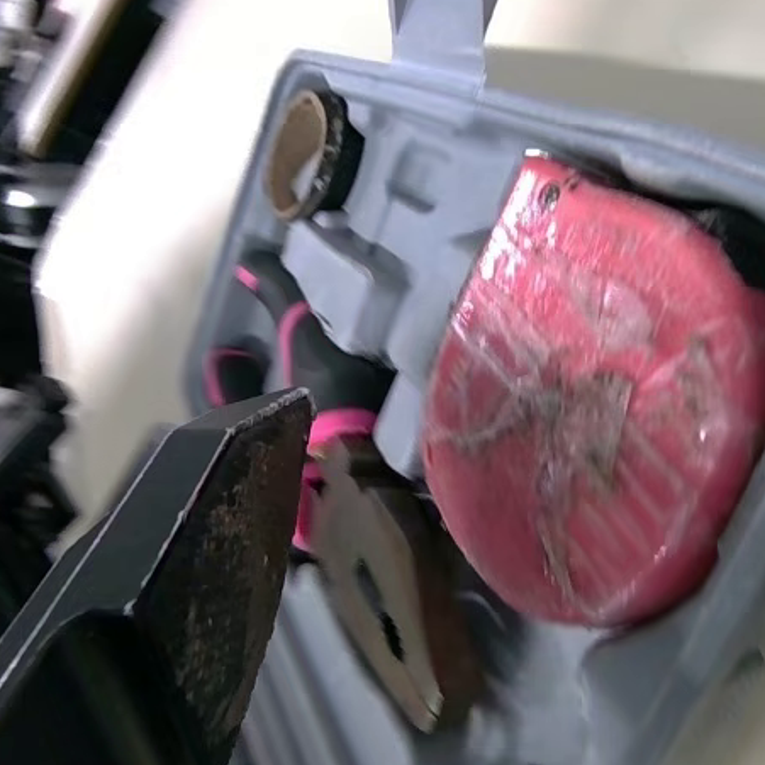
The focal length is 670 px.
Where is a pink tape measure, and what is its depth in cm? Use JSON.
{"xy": [611, 419], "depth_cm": 8.5}
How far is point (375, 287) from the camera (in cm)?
13.9
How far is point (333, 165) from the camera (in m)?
0.16
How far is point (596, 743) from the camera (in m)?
0.08
